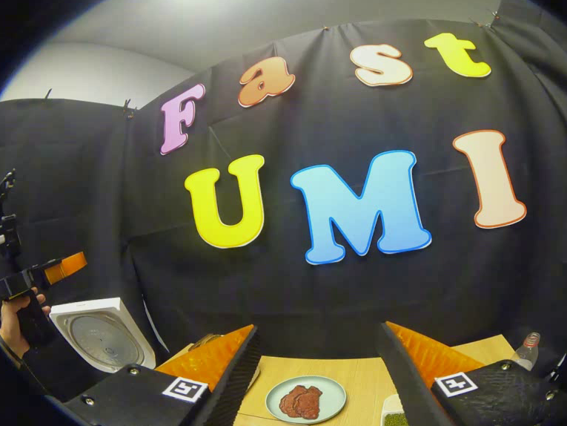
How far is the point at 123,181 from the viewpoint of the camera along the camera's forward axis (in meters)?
0.917

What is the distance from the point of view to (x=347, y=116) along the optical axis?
0.644 m

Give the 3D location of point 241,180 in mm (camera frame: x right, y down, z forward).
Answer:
(-139, -120, 764)

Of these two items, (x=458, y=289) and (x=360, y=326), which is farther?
(x=360, y=326)

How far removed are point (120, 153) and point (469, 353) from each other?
1602 mm

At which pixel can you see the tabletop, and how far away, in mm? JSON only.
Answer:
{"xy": [358, 386], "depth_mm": 428}

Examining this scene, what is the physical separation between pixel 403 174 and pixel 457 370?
1.976 feet

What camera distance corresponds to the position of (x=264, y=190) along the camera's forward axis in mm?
730

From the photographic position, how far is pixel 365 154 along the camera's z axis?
2.035ft

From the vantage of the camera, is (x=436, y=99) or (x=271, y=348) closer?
(x=436, y=99)

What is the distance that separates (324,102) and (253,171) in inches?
13.31

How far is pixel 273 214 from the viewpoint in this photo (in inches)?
28.17

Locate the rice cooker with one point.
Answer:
(98, 342)

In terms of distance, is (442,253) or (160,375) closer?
(160,375)

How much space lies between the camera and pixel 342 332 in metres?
0.615

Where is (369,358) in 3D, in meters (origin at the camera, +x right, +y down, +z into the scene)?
(0.235, 0.478, 0.533)

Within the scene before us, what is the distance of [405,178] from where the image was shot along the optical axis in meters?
0.571

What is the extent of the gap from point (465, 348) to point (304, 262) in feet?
1.877

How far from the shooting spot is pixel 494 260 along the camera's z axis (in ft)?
1.465
